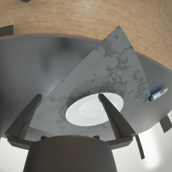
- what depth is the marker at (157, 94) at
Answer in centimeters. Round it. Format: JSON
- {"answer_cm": 26}
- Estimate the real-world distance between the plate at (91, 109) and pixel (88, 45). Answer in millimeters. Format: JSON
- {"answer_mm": 168}
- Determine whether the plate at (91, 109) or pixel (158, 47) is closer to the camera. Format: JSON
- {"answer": "plate at (91, 109)"}
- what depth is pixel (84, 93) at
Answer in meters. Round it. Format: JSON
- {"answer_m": 0.20}
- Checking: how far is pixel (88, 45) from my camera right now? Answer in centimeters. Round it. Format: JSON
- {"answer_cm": 13}
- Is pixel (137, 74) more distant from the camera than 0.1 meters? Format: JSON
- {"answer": true}
